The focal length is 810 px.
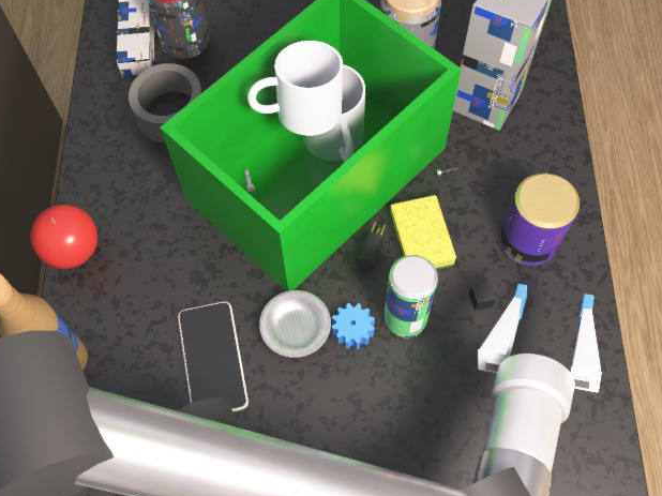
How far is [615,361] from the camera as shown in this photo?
986 millimetres

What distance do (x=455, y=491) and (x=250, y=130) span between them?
23.32 inches

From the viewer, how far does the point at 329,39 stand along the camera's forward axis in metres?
1.085

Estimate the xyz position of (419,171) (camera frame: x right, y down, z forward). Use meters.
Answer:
(0.119, -0.103, 1.105)

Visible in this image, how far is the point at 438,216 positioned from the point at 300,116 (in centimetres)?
22.3

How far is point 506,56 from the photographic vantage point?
1.005 metres

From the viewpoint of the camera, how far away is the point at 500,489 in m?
0.662

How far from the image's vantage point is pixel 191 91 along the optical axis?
45.17 inches

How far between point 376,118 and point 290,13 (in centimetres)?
23.0

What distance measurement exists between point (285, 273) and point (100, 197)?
304mm

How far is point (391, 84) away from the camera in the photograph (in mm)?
1087

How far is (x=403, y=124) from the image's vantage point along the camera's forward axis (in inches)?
37.19

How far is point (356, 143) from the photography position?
1.098 metres

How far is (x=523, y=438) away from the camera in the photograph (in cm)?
71.7

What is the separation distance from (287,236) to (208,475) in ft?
1.291

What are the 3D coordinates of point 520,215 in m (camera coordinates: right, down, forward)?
(0.221, -0.037, 0.959)

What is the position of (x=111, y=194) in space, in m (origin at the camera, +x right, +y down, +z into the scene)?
(-0.299, -0.073, 1.098)

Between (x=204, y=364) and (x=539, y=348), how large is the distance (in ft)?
1.342
